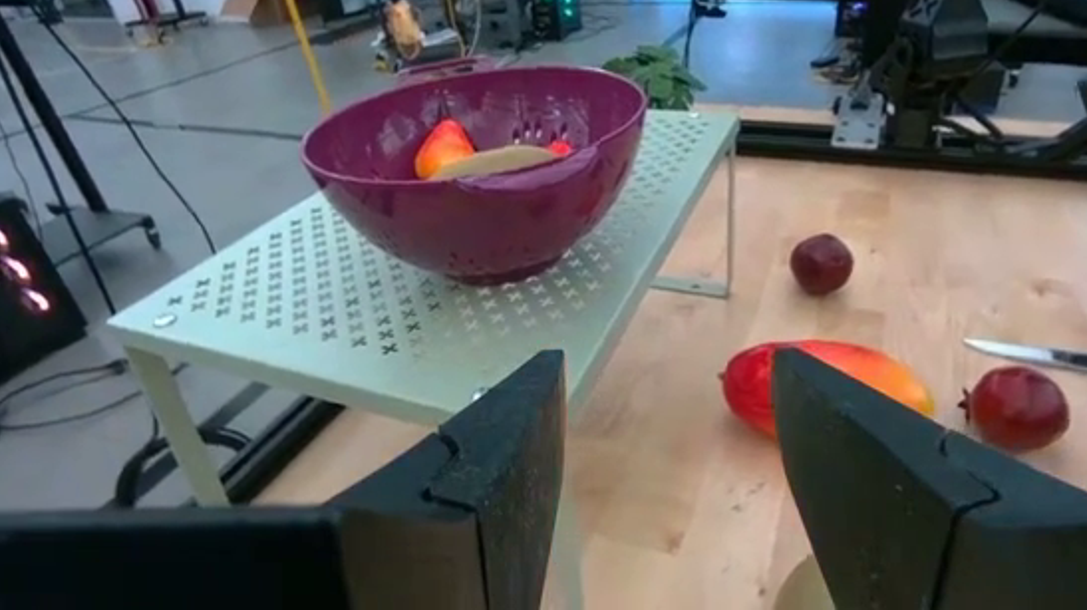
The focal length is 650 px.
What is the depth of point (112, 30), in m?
5.580
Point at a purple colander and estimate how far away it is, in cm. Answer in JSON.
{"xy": [487, 229], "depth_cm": 23.6}
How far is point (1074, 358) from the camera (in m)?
0.424
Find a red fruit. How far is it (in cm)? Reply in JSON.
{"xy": [1012, 404], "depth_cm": 35.4}
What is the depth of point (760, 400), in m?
0.370
